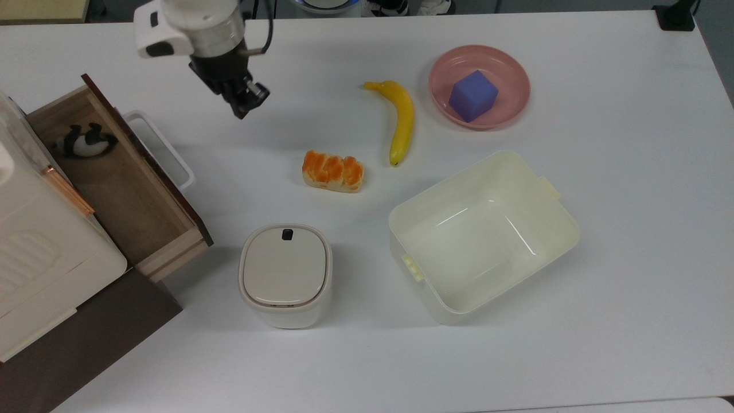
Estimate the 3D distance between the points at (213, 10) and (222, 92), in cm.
18.6
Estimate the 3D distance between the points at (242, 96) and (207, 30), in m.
0.183
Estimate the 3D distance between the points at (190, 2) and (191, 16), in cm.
2.3
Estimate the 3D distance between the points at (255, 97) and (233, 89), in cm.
3.6
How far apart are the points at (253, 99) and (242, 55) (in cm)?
6.6
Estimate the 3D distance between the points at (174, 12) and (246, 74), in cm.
14.1
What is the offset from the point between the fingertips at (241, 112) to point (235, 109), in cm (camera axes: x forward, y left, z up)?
-2.8, 0.2, 0.0
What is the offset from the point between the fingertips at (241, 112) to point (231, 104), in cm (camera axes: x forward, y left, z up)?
-3.5, 0.6, 0.7
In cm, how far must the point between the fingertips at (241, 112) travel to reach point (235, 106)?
4.3
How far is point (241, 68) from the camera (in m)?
0.667
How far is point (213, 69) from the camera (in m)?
0.644
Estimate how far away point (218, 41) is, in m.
0.595
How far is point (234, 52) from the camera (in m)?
0.647
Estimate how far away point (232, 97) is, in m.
0.726
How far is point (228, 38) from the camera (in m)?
0.602
